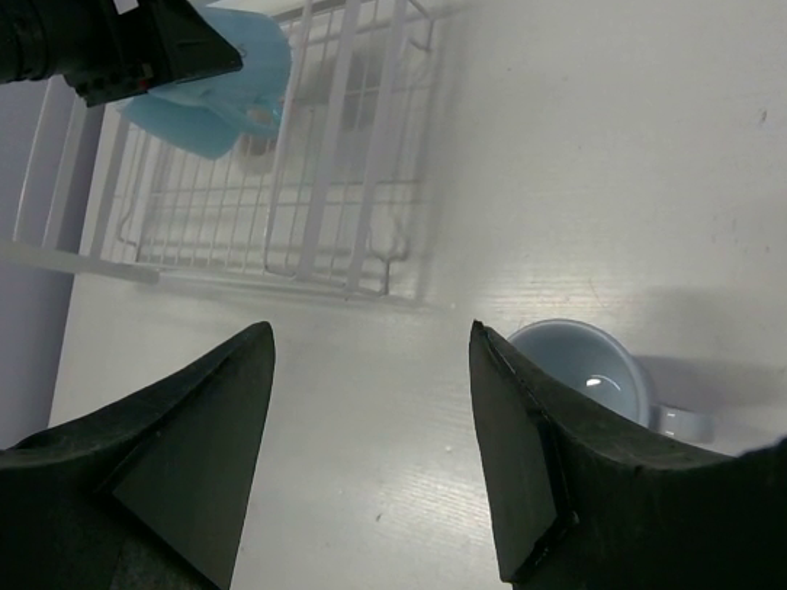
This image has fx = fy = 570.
Would the light blue handled mug near (198, 116) remain out ahead of the end effector after it moves 60 cm forward?
A: No B: Yes
Answer: A
The light blue handled mug near (198, 116), left of the hand or right of it?
A: right B: left
Answer: B
